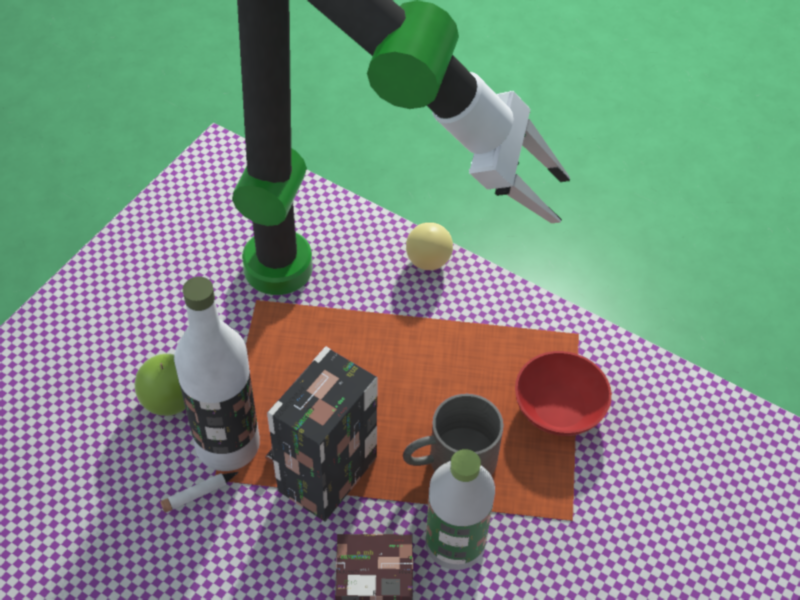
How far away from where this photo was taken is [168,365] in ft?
4.592

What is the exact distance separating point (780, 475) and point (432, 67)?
671mm

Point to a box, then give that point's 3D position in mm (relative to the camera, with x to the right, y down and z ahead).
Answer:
(324, 433), at (-77, 136, 1224)

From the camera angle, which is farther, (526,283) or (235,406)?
(526,283)

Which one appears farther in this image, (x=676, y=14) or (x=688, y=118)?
(x=676, y=14)

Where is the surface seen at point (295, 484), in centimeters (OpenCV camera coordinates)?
(-11.6, 20.5, 133.0)

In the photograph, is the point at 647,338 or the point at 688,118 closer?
the point at 647,338

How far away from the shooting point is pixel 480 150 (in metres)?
1.198

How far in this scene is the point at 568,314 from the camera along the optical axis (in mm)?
1539

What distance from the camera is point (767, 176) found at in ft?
9.543

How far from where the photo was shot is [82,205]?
2.812m

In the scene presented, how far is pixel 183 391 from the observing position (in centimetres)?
128.4

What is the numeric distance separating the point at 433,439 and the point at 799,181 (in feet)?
6.116

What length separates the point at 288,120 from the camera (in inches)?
52.65

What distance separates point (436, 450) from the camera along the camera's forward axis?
1.358 m

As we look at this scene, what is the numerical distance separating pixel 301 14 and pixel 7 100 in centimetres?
79.9

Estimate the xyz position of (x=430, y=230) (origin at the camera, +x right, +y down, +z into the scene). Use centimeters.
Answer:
(3.9, -8.9, 153.7)

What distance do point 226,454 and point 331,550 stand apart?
16.1 centimetres
